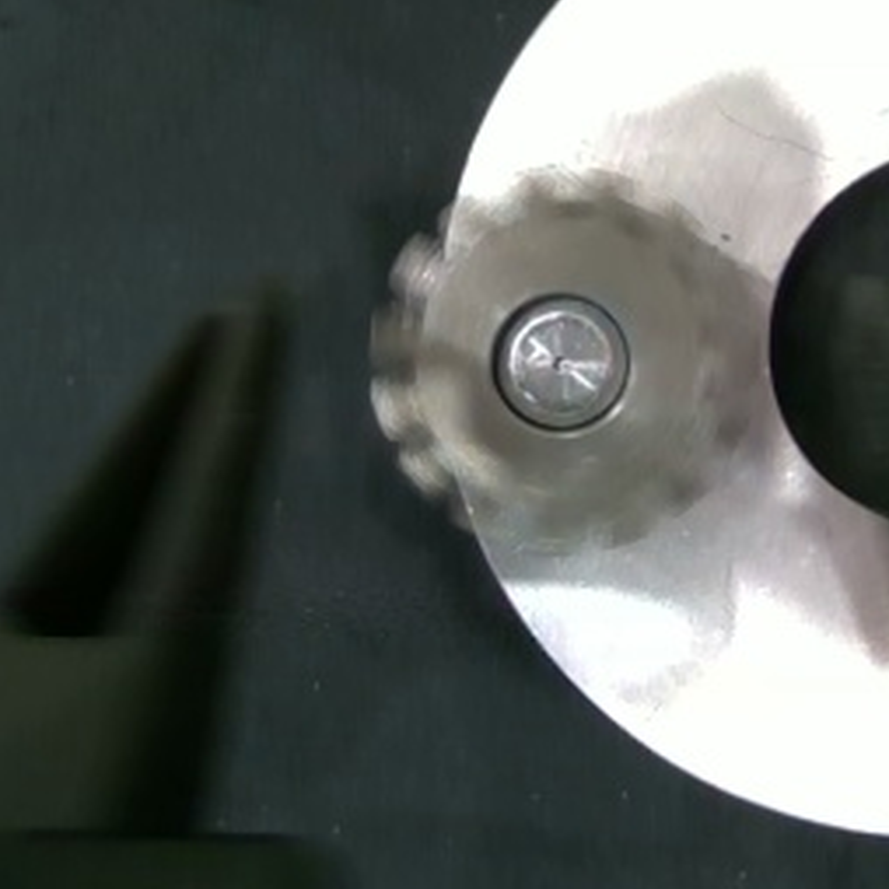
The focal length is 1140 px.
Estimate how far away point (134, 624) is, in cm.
7.9
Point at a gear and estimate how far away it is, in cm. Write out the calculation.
Location: (565, 477)
Edges: (475, 522), (644, 204)
Apparent span = √((644 - 475)² + (522 - 204)²) = 360 px
Actual span ≈ 3.9 cm
Depth = focal length × actual span / apparent span = 1140 × 3.9 / 360 = 12.3 cm
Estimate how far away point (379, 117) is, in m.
0.15
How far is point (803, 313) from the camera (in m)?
0.15
